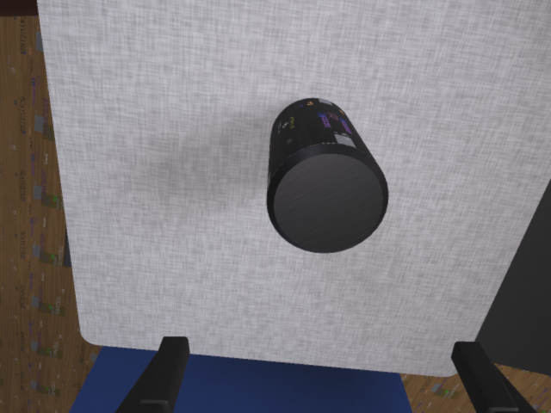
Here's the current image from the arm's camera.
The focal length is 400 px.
From the lens, the point at (x=11, y=133) is about one hundred twenty centimetres away.
Along the camera's viewing axis, the can seen at (x=322, y=179) is twenty centimetres out.
The actual distance between the point at (x=388, y=77) and the can seen at (x=322, y=179) is close to fourteen centimetres.
Checking the point at (x=531, y=350) against the point at (x=76, y=218), the farther from the camera turns out to be the point at (x=531, y=350).
In this image, the depth of the point at (x=388, y=77) is roughly thirty centimetres.
